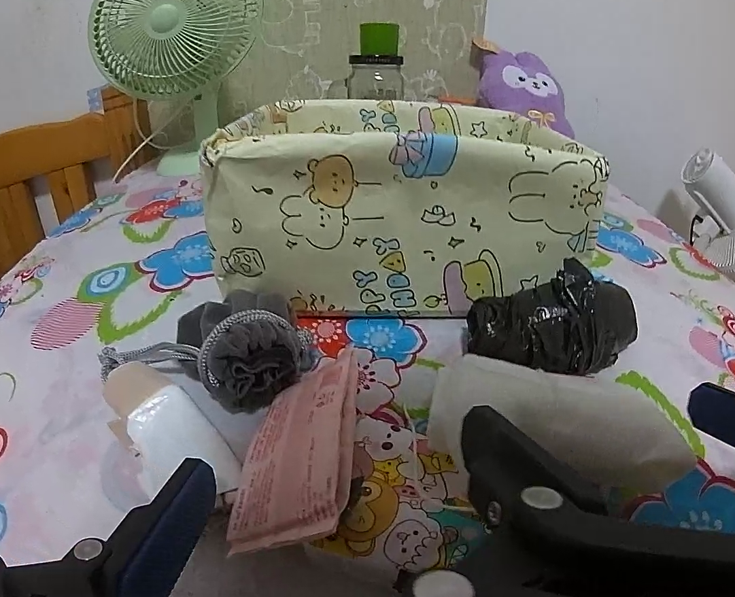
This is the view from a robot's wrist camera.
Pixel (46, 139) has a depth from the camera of 55.9 cm.
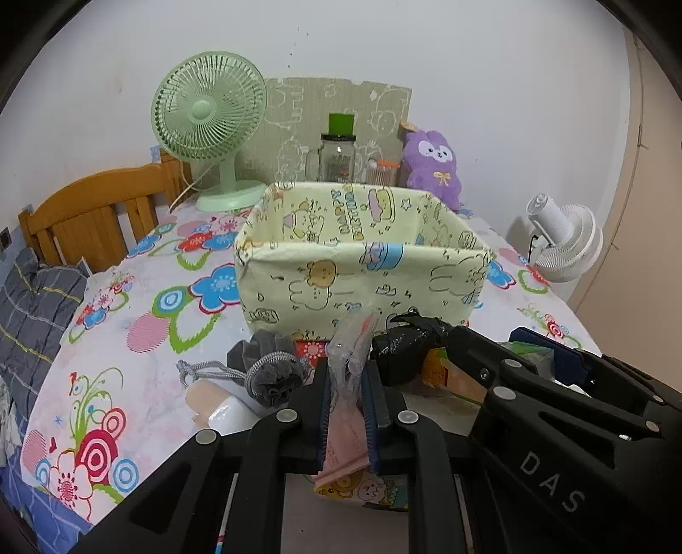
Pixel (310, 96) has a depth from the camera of 48.1 cm.
